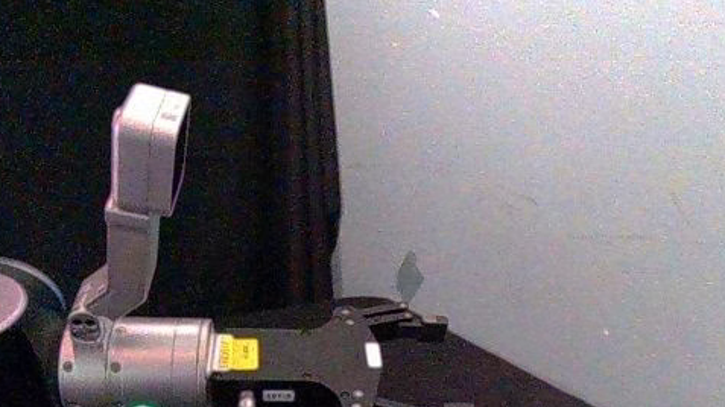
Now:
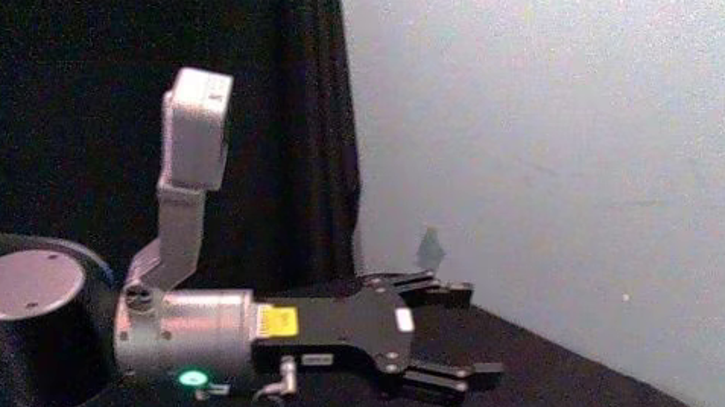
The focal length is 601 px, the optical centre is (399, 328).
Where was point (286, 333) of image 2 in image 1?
[246, 367]
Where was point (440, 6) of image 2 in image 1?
[425, 30]
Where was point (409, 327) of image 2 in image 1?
[378, 363]
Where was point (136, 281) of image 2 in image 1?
[82, 309]
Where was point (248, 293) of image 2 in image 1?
[206, 323]
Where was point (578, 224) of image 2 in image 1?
[559, 254]
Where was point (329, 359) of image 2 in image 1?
[290, 395]
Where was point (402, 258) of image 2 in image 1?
[380, 283]
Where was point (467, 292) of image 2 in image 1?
[441, 325]
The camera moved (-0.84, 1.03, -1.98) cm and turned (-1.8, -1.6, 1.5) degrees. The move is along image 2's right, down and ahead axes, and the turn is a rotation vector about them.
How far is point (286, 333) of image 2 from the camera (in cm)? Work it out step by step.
Match in image 1: (246, 367)
Lens distortion: small
Without the rotation = (246, 367) rotated by (1.8, 1.6, -1.5) degrees = (265, 352)
Shift in x = 265 - 286 = -21 px
Pixels from centre = 265 - 399 = -134 px
Depth = (focal length · move right - pixels from centre · move ahead) / shift = (601 · (-0.84) - (-134) · (-1.98)) / (-21) = (-504.84 - 265.32) / (-21) = -770.16 / (-21) = 36.7 cm
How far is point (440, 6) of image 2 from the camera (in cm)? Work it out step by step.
Match in image 1: (425, 30)
Lens distortion: small
Without the rotation = (425, 30) rotated by (1.8, 1.6, -1.5) degrees = (434, 5)
Shift in x = 434 - 440 = -6 px, too small to triangulate
Depth by eye ≈ 71.5 cm
